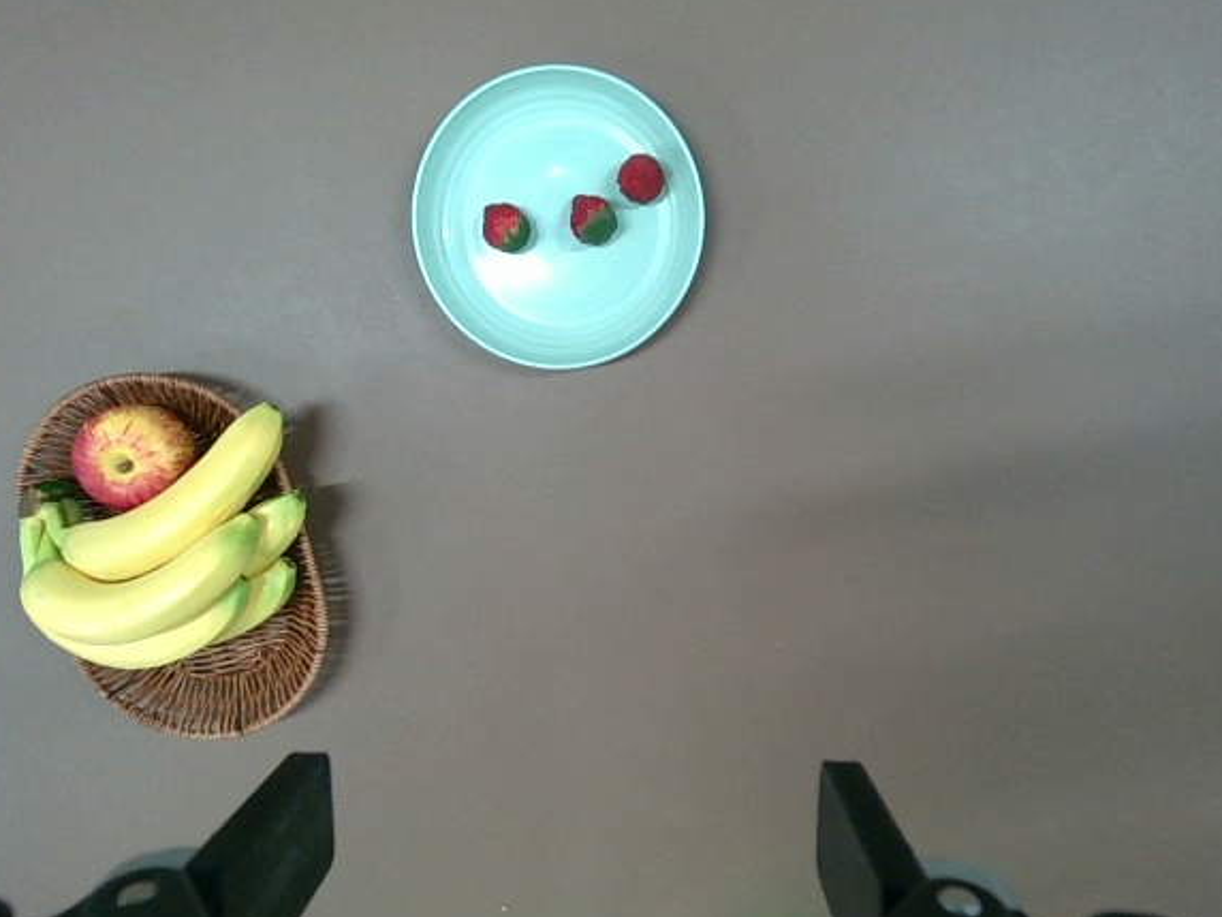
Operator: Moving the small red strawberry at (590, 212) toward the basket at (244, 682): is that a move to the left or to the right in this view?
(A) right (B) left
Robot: B
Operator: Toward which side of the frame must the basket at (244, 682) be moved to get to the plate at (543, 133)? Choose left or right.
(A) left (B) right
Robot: B
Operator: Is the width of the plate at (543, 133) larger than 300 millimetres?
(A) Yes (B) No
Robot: B
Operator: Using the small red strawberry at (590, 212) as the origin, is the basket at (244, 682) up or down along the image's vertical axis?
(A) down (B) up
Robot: A
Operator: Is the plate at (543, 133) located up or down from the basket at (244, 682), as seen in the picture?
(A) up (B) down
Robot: A
